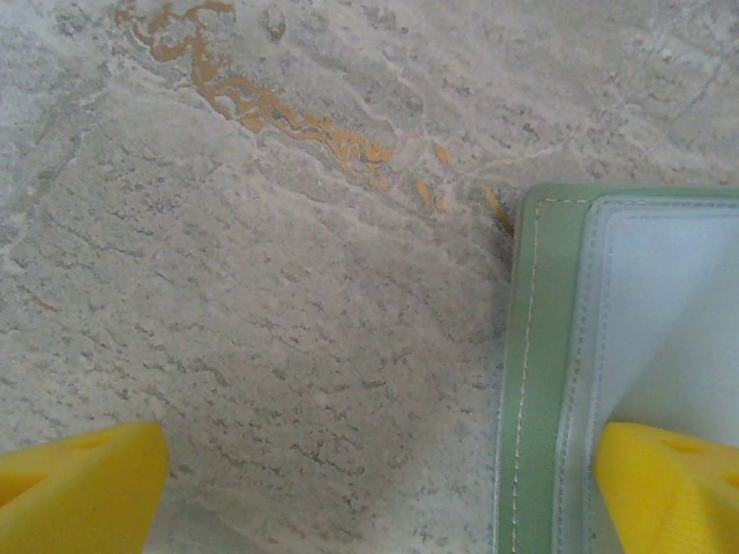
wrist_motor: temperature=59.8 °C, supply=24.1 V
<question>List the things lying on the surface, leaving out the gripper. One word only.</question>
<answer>Holder</answer>
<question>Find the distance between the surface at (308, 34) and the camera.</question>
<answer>approximately 10.0 cm</answer>
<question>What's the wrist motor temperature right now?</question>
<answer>The wrist motor is at 59.8 °C.</answer>
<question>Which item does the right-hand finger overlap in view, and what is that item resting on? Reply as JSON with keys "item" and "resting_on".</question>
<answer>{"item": "green stitched holder with a clear pocket", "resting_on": "grey stone-look surface"}</answer>
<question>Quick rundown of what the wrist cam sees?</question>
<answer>A grey stone-look surface with some tan-gold veining fills most of the view. A flat green stitched holder with a clear, pale pocket lies at the right, running out of frame. Two yellow gripper fingers show at the bottom left and bottom right.</answer>
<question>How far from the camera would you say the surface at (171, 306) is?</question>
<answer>approximately 10.3 cm</answer>
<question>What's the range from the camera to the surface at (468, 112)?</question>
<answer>approximately 9.8 cm</answer>
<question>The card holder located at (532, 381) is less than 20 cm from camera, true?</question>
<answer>yep</answer>
